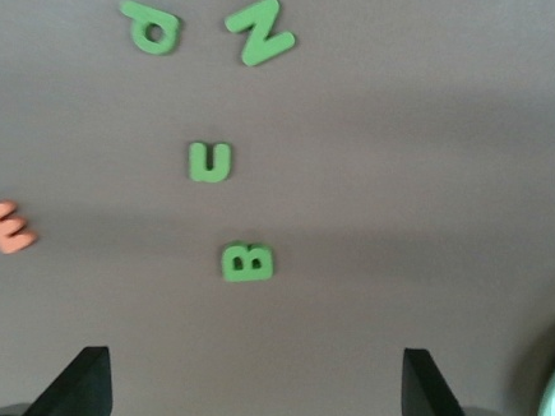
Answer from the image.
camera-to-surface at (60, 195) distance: 316mm
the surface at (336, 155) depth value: 306mm
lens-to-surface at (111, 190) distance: 315mm
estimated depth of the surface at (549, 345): 349mm
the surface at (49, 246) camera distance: 327mm
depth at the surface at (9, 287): 337mm
